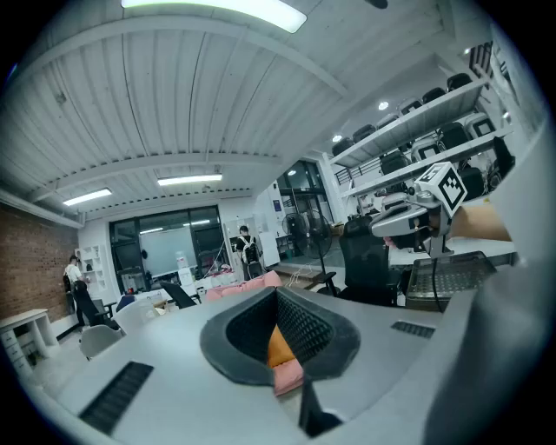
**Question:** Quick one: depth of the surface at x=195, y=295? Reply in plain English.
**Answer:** 148cm from the camera.

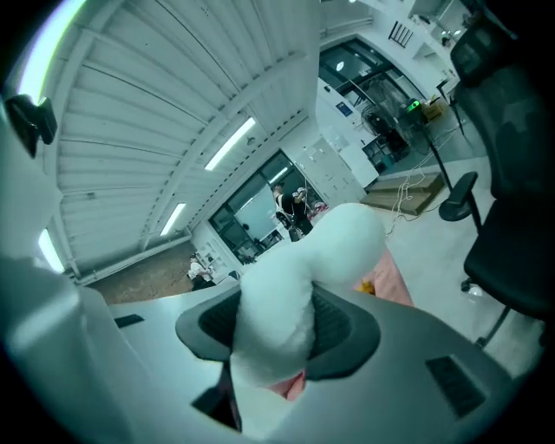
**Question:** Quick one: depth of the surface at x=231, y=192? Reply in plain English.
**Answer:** 401cm from the camera.

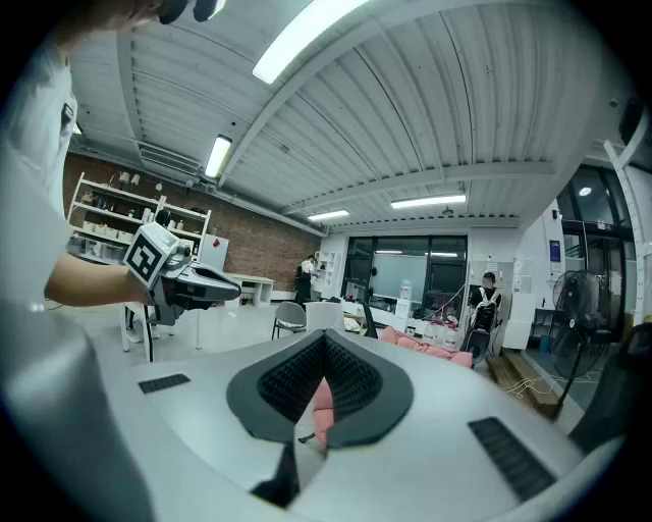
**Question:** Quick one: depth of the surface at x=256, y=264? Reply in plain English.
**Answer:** 420cm from the camera.

